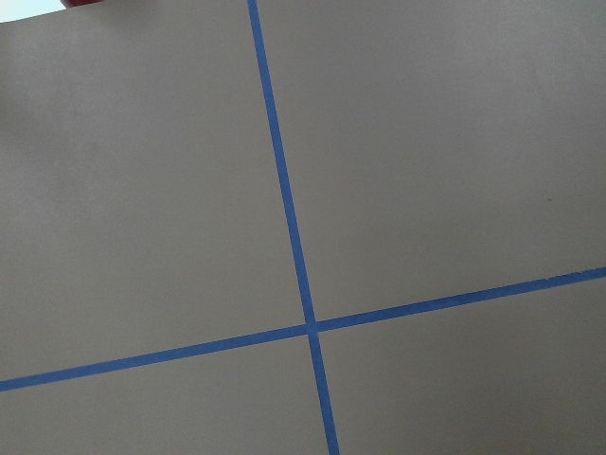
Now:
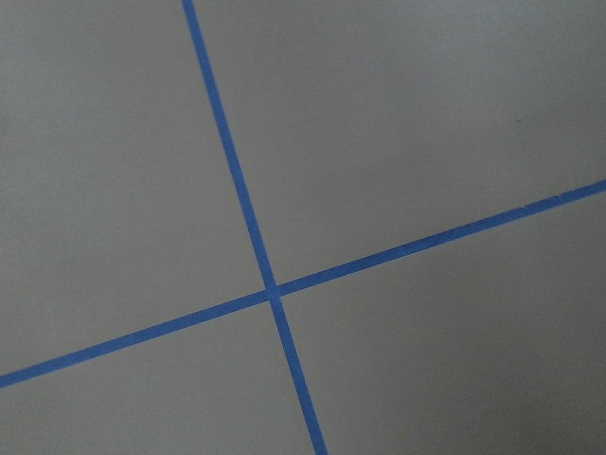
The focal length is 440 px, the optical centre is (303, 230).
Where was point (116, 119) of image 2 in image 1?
[251, 134]
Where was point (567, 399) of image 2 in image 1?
out of view
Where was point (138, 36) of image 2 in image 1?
[287, 67]
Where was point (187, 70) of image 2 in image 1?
[321, 107]
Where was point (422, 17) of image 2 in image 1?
[537, 112]
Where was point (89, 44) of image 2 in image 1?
[244, 63]
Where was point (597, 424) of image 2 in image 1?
out of view
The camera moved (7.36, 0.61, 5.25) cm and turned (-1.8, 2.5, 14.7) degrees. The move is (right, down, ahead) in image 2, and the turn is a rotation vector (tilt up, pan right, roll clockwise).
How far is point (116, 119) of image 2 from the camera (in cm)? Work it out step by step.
Same point in image 1: (251, 134)
Lens distortion: small
With the camera's turn undone = (251, 134) rotated by (1.8, -2.5, -14.7) degrees = (206, 138)
Disparity in x = 206 - 116 = 90 px
Pixels from centre = 206 - 303 = -97 px
Depth = (focal length * move right - pixels from centre * move ahead) / disparity = (440 * 7.36 - (-97) * 5.25) / 90 = (3238.4 - (-509.25)) / 90 = 3747.65 / 90 = 41.6 cm
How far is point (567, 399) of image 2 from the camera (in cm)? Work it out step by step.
Same point in image 1: out of view, so can't triangulate
Estimated depth ≈ 37.7 cm
